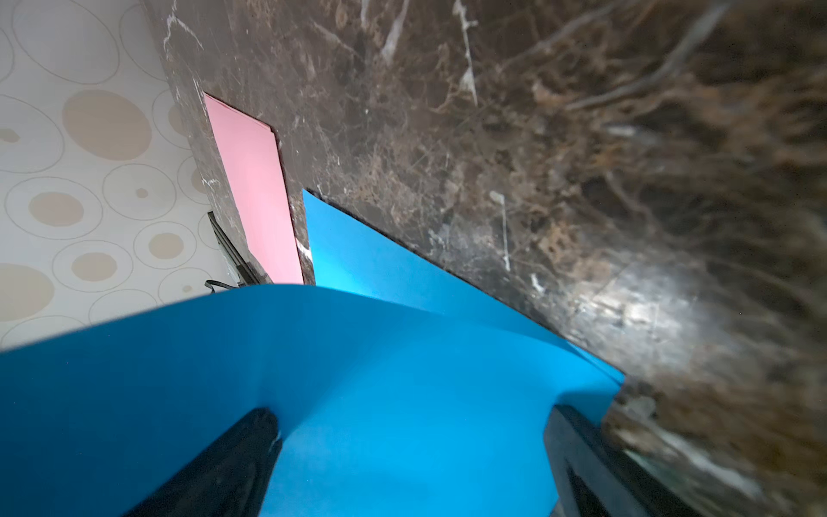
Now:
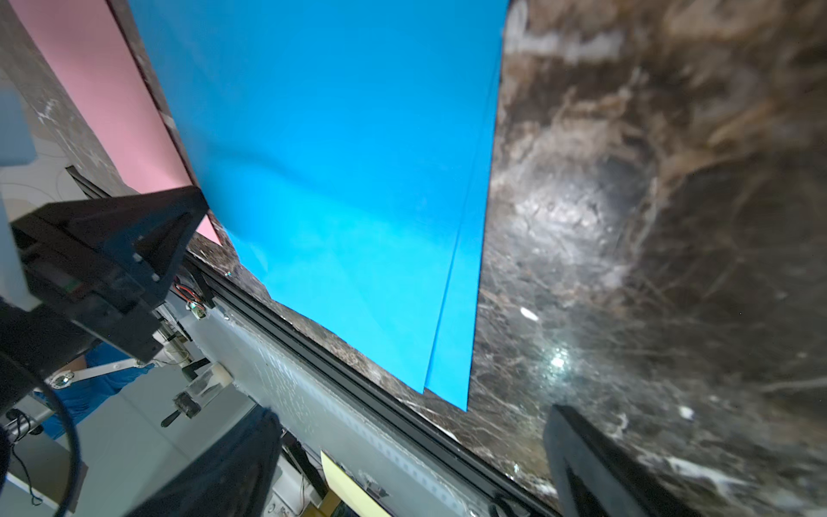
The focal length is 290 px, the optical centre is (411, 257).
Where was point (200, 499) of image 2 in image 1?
on the gripper
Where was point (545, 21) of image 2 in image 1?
[673, 424]
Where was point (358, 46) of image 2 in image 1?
[481, 319]
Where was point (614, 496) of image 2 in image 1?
on the gripper
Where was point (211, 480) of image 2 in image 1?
on the gripper
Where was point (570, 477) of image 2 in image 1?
on the gripper
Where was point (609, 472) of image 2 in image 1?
on the gripper
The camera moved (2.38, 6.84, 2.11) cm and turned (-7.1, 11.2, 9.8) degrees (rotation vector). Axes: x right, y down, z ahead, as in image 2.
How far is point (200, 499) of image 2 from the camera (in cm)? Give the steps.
Match in image 1: it moves with the camera, so can't triangulate
Depth by eye ≈ 6.5 cm
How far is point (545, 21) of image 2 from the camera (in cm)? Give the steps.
Match in image 1: (673, 424)
Lens distortion: small, but non-square pixels can throw off triangulation
Depth by eye ≈ 6.6 cm
